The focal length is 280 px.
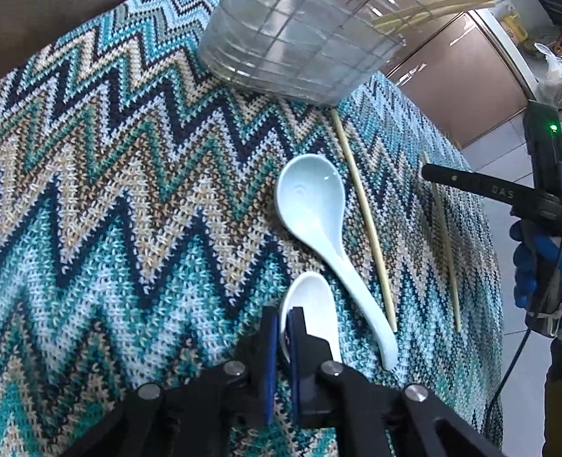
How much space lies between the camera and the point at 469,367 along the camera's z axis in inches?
8.29

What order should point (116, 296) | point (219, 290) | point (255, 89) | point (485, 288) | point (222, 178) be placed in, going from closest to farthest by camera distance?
1. point (116, 296)
2. point (219, 290)
3. point (222, 178)
4. point (255, 89)
5. point (485, 288)

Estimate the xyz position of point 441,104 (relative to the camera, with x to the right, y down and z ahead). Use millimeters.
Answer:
(621, -491, 863)

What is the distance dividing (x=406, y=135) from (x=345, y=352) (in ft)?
0.924

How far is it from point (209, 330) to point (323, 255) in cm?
7.7

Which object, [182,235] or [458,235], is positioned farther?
[458,235]

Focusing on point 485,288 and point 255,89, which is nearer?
point 255,89

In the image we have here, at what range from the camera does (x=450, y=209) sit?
29.8 cm

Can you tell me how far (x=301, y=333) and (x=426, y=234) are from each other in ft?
0.651

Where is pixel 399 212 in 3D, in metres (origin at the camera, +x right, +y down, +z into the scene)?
(0.106, -0.015, 0.229)

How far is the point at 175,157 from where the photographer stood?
0.139 meters

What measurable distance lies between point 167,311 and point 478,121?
1201mm

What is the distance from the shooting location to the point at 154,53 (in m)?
0.160

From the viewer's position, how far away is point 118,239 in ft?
0.357

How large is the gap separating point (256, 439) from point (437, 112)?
3.805ft

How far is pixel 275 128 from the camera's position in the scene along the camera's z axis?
18.8 centimetres

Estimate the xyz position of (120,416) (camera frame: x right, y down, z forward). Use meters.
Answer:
(-0.043, 0.049, 0.051)

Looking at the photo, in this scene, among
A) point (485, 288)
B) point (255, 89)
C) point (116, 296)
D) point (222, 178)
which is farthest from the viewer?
point (485, 288)

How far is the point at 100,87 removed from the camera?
5.04 inches

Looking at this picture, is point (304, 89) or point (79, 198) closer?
point (79, 198)

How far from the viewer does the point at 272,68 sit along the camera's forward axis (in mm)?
172

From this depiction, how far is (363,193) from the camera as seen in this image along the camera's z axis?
0.202m

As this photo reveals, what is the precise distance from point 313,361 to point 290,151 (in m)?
0.142
